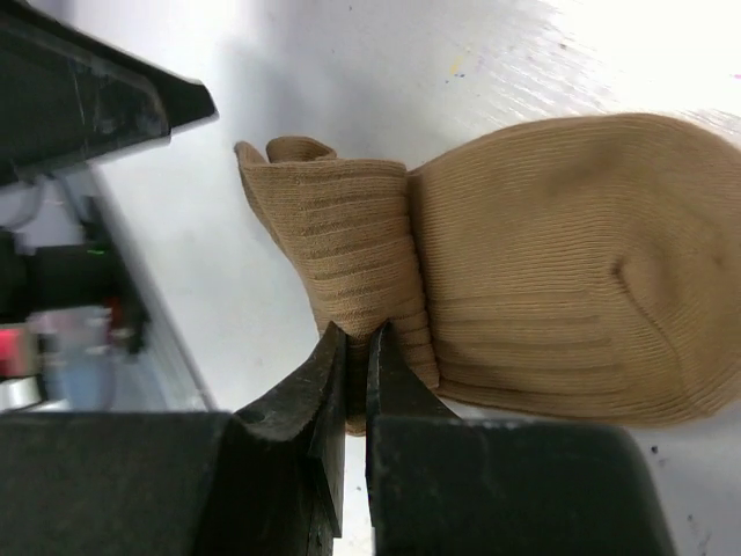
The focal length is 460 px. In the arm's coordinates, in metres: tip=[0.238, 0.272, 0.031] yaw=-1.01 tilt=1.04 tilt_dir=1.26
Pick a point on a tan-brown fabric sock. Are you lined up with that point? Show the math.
Tan-brown fabric sock: pixel (577, 240)
Spot straight below the gripper: (418, 319)
Offset right in the picture ≈ 0.062 m
Offset up in the picture ≈ 0.032 m
Picture right, in the arm's axes = (cos(yaw), sin(yaw)) = (cos(-1.01), sin(-1.01)) = (0.532, -0.847)
Picture up, in the arm's axes = (-sin(yaw), cos(yaw)) = (0.847, 0.532)
Move = offset right × picture right + offset up × picture up = 0.062 × (0.532, -0.847) + 0.032 × (0.847, 0.532) = (0.060, -0.035) m
New position = tip + move = (0.238, 0.272) + (0.060, -0.035) = (0.298, 0.237) m
Length of the move = √(0.060² + (-0.035)²) = 0.069 m
Lined up (within 0.02 m)? 0.069 ≥ 0.02, so no
